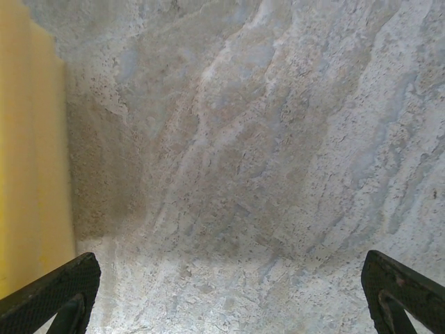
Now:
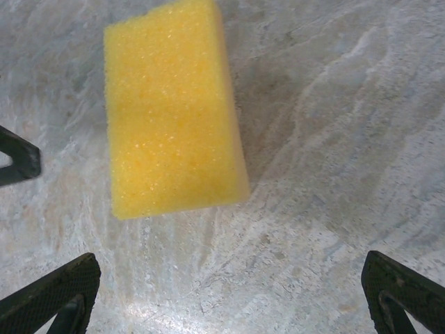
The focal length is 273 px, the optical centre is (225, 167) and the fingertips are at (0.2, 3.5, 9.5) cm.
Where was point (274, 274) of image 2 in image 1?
[203, 314]
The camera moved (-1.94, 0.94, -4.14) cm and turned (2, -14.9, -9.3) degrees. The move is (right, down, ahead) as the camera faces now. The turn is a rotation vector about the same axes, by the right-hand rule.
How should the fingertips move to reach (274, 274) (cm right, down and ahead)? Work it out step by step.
Match in image 1: (203, 314)
Lens distortion: small
Without the rotation = (203, 314) rotated by (-2, 14.9, 9.3) degrees = (249, 327)
Disparity in y = 327 - 274 = 53 px
Pixels from centre = 327 - 167 = 160 px
Depth = (focal length × move down - pixels from centre × move ahead) / disparity = (273 × 0.94 - 160 × (-4.14)) / 53 = (256.62 - (-662.4)) / 53 = 919.02 / 53 = 17.3 cm
Right of the camera = (x - centre x) × depth / focal length = (274 - 225) × 17.3 / 273 = 3.1 cm
Down from the camera = (y - centre y) × depth / focal length = (274 - 167) × 17.3 / 273 = 6.8 cm
Offset = (right, down, depth) - fingertips = (3.1, 6.8, 17.3) - (0.2, 3.5, 9.5) = (2.9, 3.3, 7.8) cm
Between the fingers? no
